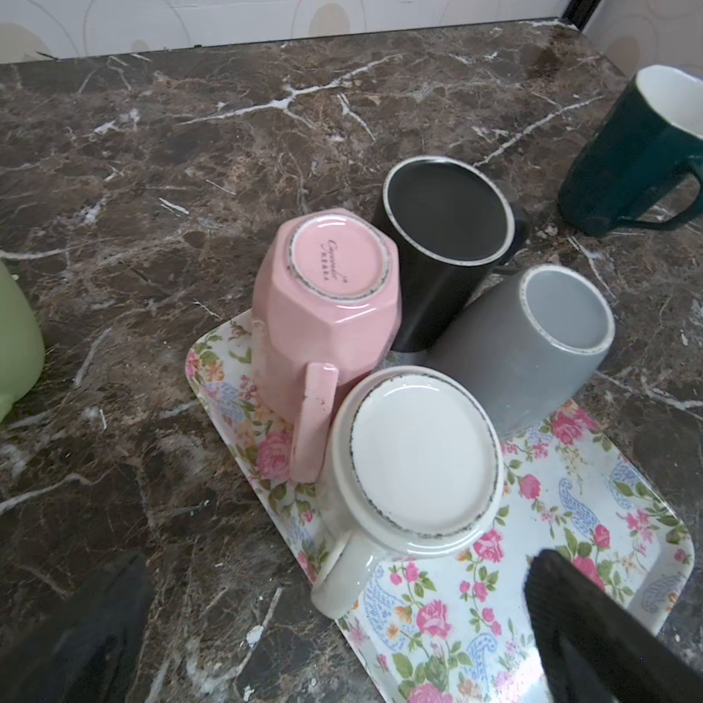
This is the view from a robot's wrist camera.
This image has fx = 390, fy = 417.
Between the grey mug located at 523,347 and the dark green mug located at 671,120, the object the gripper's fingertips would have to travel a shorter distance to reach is the grey mug.
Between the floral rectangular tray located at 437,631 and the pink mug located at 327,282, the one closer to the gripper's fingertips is the pink mug.
